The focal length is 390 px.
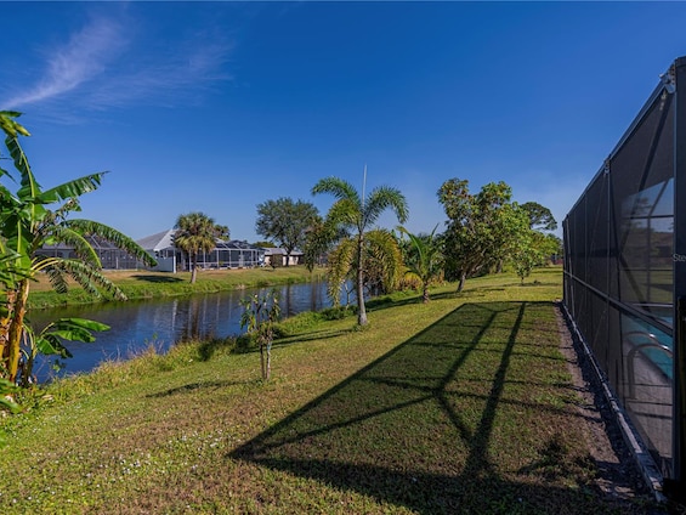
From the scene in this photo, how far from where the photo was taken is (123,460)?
3993mm

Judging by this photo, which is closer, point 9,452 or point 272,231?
point 9,452

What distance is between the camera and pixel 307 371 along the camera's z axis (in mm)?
7341

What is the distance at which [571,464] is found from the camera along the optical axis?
3.47 m

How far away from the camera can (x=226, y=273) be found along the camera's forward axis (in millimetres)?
42746

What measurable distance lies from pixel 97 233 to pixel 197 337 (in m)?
9.73

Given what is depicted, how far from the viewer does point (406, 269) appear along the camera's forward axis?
19.5 m

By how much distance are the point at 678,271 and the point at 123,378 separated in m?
10.5

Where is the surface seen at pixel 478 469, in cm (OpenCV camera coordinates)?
(119, 187, 345)

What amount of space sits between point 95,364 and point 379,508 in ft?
41.3

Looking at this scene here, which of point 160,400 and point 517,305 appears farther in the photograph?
point 517,305

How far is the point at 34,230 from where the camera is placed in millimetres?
6659

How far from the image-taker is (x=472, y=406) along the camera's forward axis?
15.7ft

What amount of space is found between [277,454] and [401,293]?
2166cm

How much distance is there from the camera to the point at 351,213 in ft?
39.0

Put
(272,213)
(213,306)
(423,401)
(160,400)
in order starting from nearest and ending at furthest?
1. (423,401)
2. (160,400)
3. (213,306)
4. (272,213)

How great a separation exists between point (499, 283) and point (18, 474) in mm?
24819

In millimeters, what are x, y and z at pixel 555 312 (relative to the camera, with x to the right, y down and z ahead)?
(6483, 1697, 12080)

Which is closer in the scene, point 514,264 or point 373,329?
point 373,329

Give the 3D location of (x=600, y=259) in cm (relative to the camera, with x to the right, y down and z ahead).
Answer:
(367, 3, 567)

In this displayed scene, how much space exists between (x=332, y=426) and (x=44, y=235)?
6.35m

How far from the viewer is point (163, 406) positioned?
234 inches

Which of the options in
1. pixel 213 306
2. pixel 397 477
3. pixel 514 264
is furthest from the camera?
pixel 213 306
